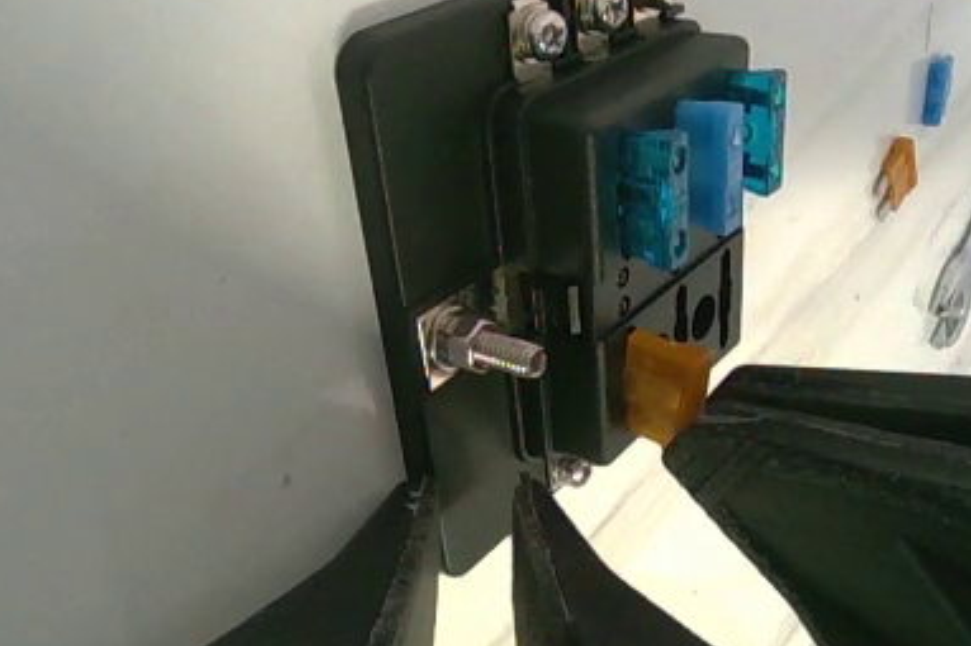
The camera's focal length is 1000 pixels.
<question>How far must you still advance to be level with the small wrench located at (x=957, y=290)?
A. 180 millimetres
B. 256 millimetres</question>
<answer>A. 180 millimetres</answer>
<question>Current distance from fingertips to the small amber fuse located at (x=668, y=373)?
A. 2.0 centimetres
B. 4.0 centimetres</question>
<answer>B. 4.0 centimetres</answer>
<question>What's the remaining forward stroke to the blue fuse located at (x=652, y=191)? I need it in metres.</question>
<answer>0.015 metres</answer>
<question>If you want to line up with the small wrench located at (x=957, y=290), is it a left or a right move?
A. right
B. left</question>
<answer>A. right</answer>
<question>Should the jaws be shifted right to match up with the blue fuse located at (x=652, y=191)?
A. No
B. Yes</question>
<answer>B. Yes</answer>
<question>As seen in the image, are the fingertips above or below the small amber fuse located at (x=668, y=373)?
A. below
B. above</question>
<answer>A. below</answer>
